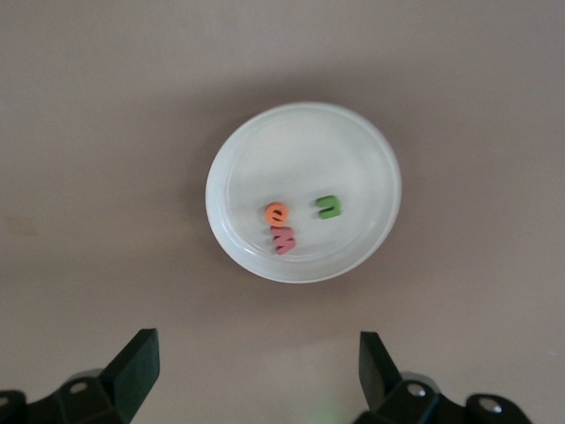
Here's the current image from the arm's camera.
Measure how far pixel <124, 174> and pixel <199, 168> are from each other. [cm] No need to be exact. Number only. -> 8
Pixel <362, 208> is it farther from camera than pixel <183, 389>? Write 1 for yes and 0 for no. -> 0
I want to know how far pixel <467, 109> is from the camera. [cm] No need to be exact. Number only. -> 34
Checking: how far is pixel <199, 168> from my camera right now in cm? No need to be exact. Number only. -> 36
distance from camera to pixel <124, 174> in cm? No need to be exact. Number only. -> 36
Figure out whether pixel <354, 213> or pixel <551, 394> is nearer the camera. -> pixel <354, 213>
What distance separates pixel <354, 213> from pixel <362, 208> in cm? No need to be exact. Number only. -> 1
how far pixel <551, 394> from pixel <183, 389>
[cm] No need to be exact. Number only. -> 57
